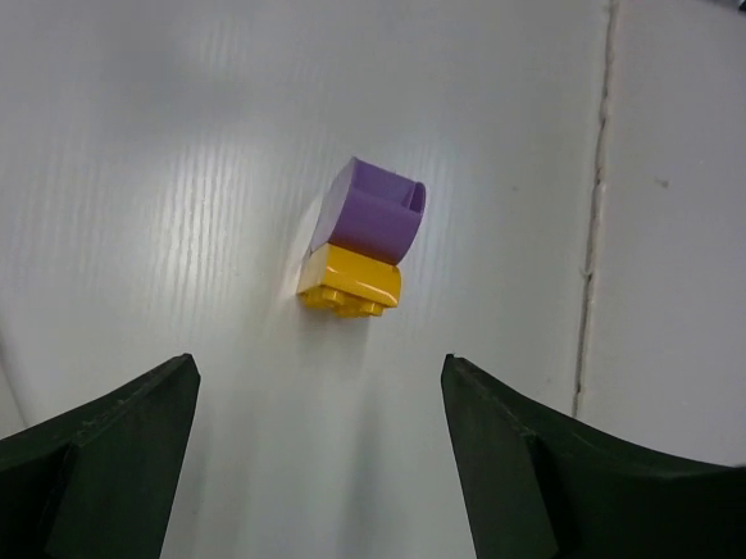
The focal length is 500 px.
In the gripper's forward direction, the gap from the tips to the purple lego at (371, 205) measures seven centimetres.
Projected onto the approach axis, the distance from the fingertips to the yellow lego at (354, 285) comes to five centimetres.
For alignment with the purple lego at (371, 205), the direction of travel is right.
Horizontally, the yellow lego at (354, 285) is offset from the gripper to the right.
